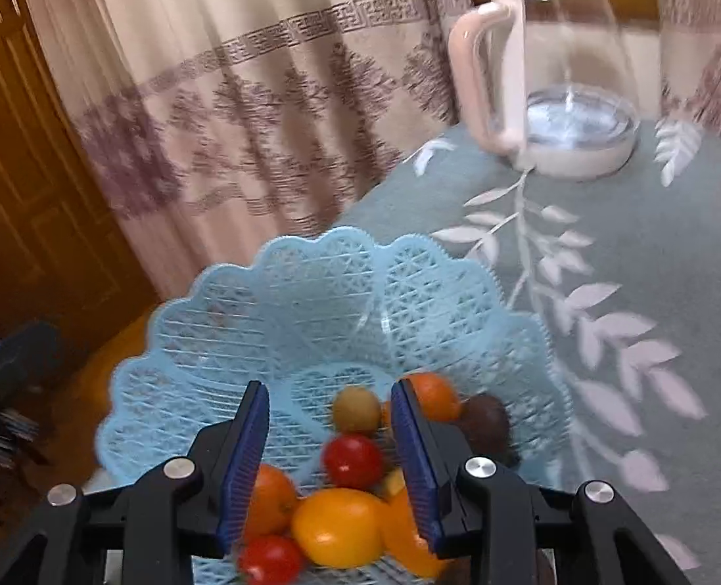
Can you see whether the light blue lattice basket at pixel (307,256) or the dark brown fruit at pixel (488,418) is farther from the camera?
light blue lattice basket
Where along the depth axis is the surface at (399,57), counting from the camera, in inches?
20.8
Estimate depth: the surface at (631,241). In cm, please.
25.1
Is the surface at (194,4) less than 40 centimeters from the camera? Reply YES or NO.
NO
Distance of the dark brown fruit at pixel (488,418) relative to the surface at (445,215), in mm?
209
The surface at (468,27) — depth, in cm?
25.6
